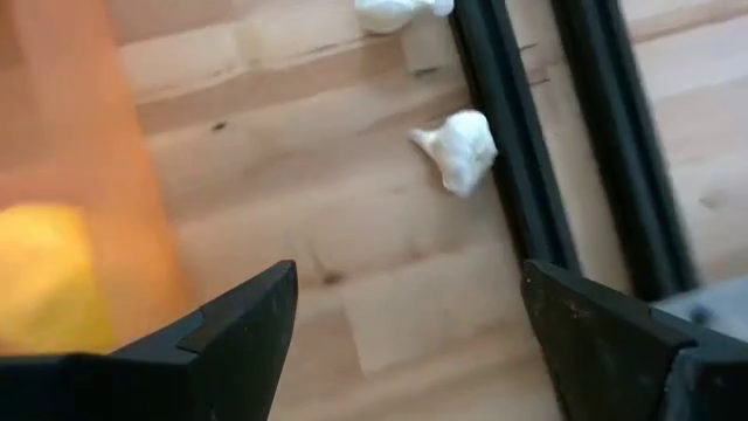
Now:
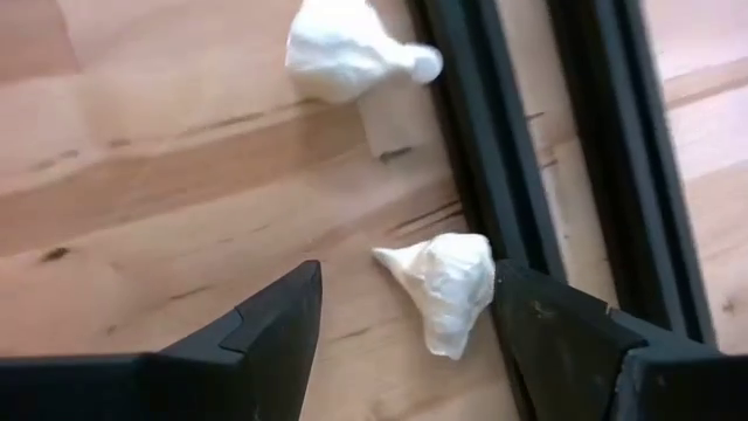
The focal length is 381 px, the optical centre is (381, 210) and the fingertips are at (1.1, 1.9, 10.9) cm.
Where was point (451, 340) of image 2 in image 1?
[459, 179]
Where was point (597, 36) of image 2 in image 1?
out of view
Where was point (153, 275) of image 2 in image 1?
[273, 141]
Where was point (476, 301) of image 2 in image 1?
[478, 153]
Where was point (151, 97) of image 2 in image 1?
[274, 34]
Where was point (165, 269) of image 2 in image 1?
[279, 138]
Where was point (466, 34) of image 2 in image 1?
out of view
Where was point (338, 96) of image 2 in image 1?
[386, 26]
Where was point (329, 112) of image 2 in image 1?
[380, 43]
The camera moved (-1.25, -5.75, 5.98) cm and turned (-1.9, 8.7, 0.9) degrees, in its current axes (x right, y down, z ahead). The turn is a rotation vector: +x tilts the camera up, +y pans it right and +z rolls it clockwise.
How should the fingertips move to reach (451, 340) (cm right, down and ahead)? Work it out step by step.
In image 1: (459, 179)
Lens distortion: small
Without the rotation = (459, 179) rotated by (1.9, -8.7, -0.9) degrees = (400, 166)
Parallax in y = 166 - 340 = -174 px
Pixels from centre = 166 - 210 = -44 px
Depth = (focal length * move down - pixels from centre * move ahead) / parallax = (381 * (-5.75) - (-44) * 5.98) / (-174) = (-2190.75 - (-263.12)) / (-174) = -1927.63 / (-174) = 11.1 cm
Right of the camera = (x - centre x) * depth / focal length = (451 - 381) * 11.1 / 381 = 2.0 cm
Down from the camera = (y - centre y) * depth / focal length = (340 - 210) * 11.1 / 381 = 3.8 cm
Offset = (right, down, depth) - fingertips = (2.0, 3.8, 11.1) - (1.1, 1.9, 10.9) = (0.9, 1.9, 0.2) cm
Would the fingertips close on that exact spot? no
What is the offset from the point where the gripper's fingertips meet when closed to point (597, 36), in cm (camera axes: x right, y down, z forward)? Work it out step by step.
In image 1: out of view, so can't triangulate
Depth by eye ≈ 13.3 cm
Right of the camera = (x - centre x) * depth / focal length = (597 - 381) * 13.3 / 381 = 7.5 cm
Down from the camera = (y - centre y) * depth / focal length = (36 - 210) * 13.3 / 381 = -6.1 cm
Offset = (right, down, depth) - fingertips = (7.5, -6.1, 13.3) - (1.1, 1.9, 10.9) = (6.4, -8.0, 2.4) cm
Would the fingertips close on that exact spot? no
